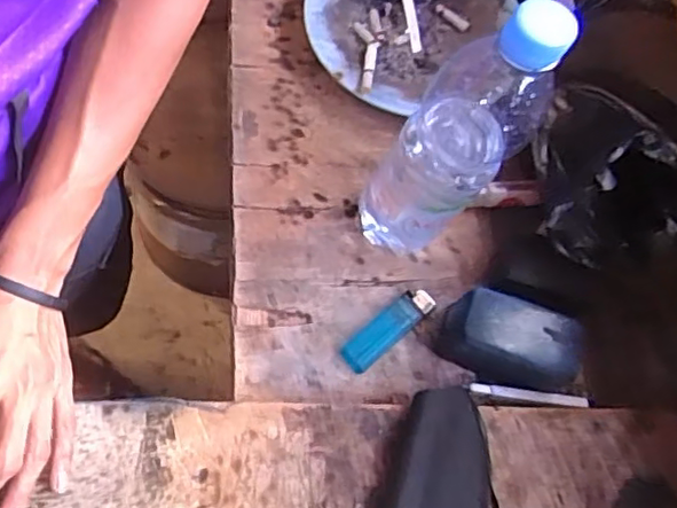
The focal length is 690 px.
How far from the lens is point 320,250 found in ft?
1.788

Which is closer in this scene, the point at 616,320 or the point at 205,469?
the point at 205,469

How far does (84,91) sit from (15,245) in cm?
11.0

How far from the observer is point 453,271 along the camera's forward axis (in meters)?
0.571

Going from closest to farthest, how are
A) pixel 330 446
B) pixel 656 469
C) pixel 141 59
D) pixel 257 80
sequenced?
pixel 141 59
pixel 330 446
pixel 656 469
pixel 257 80

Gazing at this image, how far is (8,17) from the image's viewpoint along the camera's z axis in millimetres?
300

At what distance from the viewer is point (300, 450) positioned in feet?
1.542

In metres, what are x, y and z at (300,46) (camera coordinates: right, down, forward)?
(-0.037, -0.186, 0.614)

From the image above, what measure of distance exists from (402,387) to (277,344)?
0.096 m

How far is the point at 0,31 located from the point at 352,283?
31.9cm

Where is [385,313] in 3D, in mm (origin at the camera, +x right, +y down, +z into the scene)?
(31, 45, 537)

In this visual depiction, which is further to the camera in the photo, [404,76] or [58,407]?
[404,76]

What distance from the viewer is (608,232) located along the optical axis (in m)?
0.527

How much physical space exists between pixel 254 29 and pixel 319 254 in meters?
0.221

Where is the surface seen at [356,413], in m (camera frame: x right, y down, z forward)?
(0.009, 0.109, 0.488)

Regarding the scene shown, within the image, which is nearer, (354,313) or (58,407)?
(58,407)

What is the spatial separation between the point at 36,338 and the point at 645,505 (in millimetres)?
415

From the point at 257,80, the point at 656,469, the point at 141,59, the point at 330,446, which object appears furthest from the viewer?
the point at 257,80

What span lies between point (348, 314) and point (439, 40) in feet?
0.907

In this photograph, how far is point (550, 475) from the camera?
50.3cm

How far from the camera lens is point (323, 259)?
542 millimetres

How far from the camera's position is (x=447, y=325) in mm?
537

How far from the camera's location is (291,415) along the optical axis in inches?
18.82
